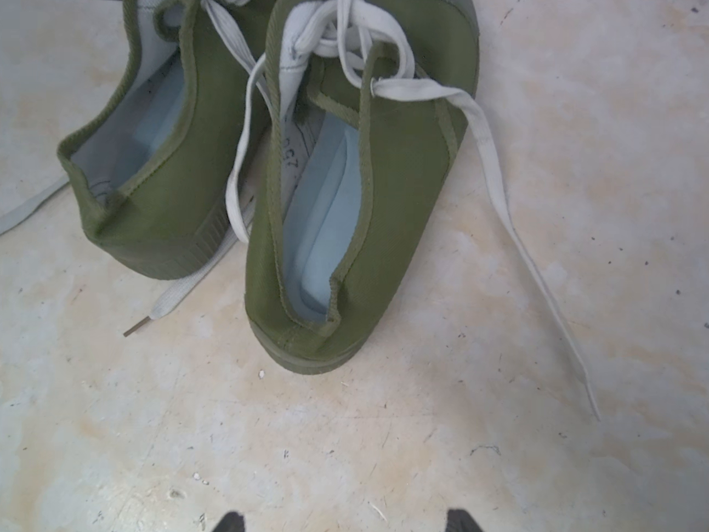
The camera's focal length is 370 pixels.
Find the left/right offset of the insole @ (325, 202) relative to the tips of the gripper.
Maybe 1.4cm to the left.
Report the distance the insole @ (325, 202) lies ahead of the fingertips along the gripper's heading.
14.8cm forward.
